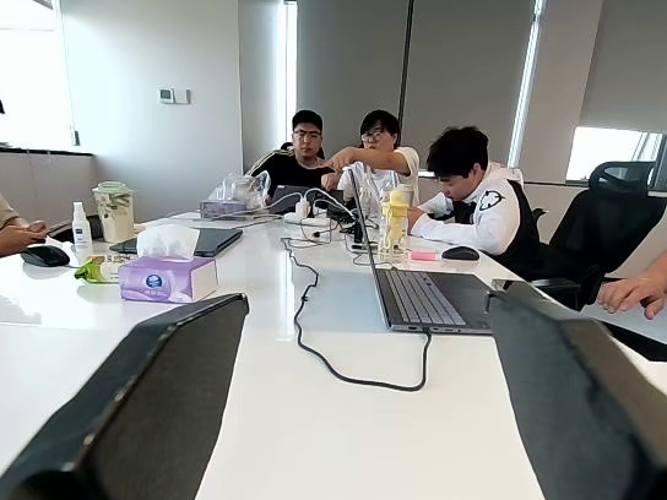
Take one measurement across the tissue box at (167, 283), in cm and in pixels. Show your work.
Actual size ≈ 6.4 cm
Endpoints: (167, 261), (167, 302)
Size in pixels = 302 - 261 = 41 px
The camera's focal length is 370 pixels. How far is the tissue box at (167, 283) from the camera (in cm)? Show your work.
Depth = focal length × actual size / size in pixels = 370 × 6.4 / 41 = 57.8 cm
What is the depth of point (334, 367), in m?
0.433
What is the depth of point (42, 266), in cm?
71.7
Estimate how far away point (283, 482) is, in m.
0.277
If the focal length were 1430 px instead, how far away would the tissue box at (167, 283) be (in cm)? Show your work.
Depth = focal length × actual size / size in pixels = 1430 × 6.4 / 41 = 223.2 cm
